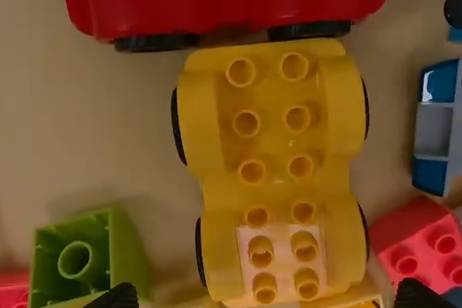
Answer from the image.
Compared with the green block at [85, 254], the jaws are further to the right in the image.
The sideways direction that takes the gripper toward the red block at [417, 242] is right.
